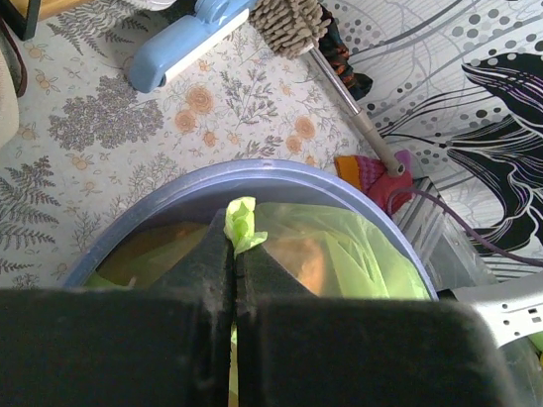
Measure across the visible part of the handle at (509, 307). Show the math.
Actual span ≈ 6.6 cm
Endpoints: (504, 283), (516, 338)
Span in pixels = √((516 - 504)² + (338 - 283)²) = 56 px
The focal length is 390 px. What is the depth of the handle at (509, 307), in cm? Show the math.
Depth = focal length × actual span / span in pixels = 390 × 6.6 / 56 = 46.0 cm
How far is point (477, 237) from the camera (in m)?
0.772
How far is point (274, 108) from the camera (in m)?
0.588
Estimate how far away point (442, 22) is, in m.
0.598
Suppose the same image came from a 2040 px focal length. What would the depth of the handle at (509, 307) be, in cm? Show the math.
Depth = focal length × actual span / span in pixels = 2040 × 6.6 / 56 = 240.4 cm
